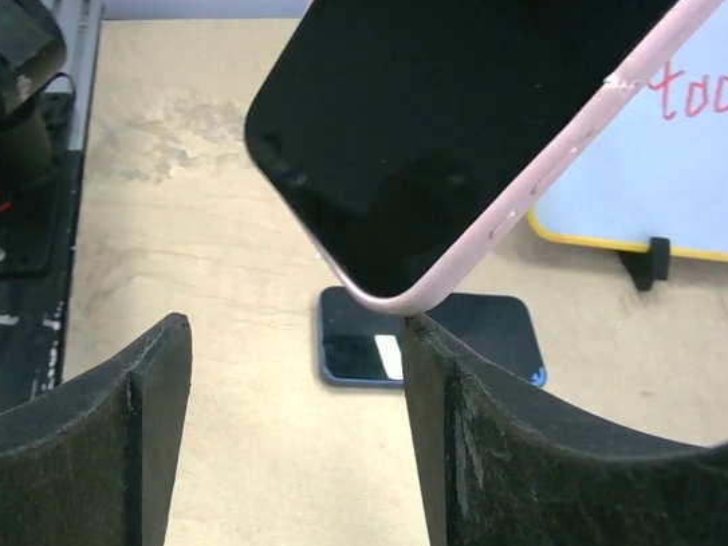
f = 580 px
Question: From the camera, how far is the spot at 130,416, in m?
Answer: ~0.092 m

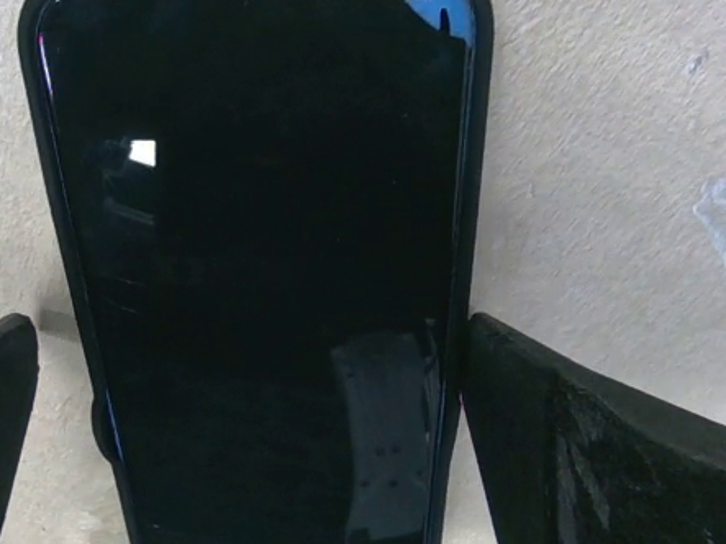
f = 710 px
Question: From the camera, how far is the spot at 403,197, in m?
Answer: ~0.131 m

